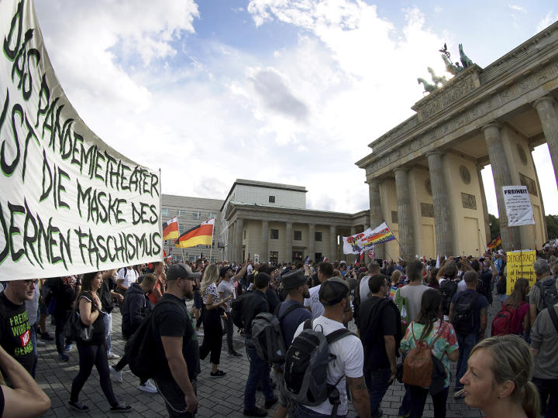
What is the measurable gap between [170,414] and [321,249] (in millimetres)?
41981

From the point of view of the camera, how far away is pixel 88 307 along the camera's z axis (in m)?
4.01

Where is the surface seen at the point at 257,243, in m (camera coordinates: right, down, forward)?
(-2.75, 4.66, 41.42)

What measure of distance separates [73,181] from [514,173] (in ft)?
80.6

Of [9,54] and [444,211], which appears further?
[444,211]

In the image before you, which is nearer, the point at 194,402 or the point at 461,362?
the point at 194,402

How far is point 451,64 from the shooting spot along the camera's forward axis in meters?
27.3

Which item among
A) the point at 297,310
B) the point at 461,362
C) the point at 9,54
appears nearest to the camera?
the point at 9,54

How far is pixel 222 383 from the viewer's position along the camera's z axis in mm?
5163

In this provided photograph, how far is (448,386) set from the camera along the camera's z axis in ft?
10.1

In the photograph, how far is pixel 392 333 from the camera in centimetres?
323

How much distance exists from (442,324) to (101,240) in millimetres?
3856

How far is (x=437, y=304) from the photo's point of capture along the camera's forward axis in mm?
3098

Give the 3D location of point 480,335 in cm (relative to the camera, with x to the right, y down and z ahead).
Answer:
(303, 190, 446)

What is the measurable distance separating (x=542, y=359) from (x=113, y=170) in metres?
5.44

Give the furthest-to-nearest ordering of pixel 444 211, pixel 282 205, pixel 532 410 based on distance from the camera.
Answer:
pixel 282 205 → pixel 444 211 → pixel 532 410

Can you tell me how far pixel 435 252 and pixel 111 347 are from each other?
26.8m

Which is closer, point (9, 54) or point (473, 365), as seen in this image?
point (473, 365)

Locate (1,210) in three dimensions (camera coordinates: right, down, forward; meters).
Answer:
(-1.84, 0.01, 2.13)

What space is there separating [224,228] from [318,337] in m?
55.3

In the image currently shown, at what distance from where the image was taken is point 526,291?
4.31 metres

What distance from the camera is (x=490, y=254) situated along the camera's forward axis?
1448cm

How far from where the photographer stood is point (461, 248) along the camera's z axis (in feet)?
76.5
